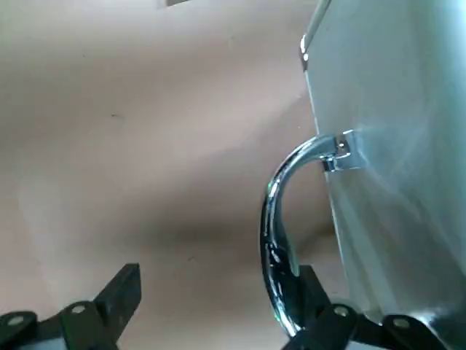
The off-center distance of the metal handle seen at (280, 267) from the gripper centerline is 3.3 centimetres to the right.
